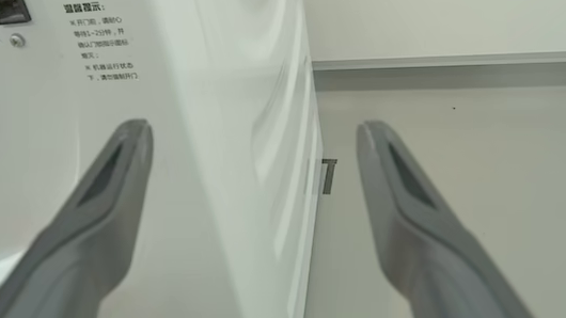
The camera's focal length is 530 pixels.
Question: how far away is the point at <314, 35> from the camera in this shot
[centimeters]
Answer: Maybe 95.1 centimeters.

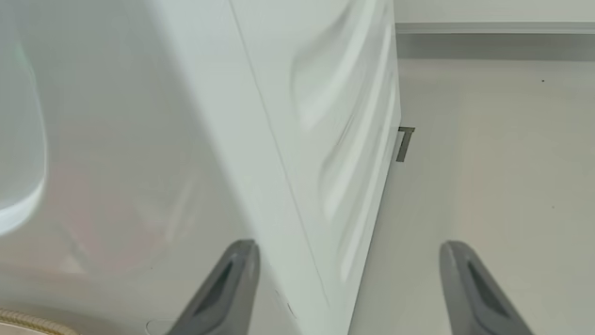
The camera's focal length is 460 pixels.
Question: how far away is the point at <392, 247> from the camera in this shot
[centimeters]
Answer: Maybe 58.9 centimeters.

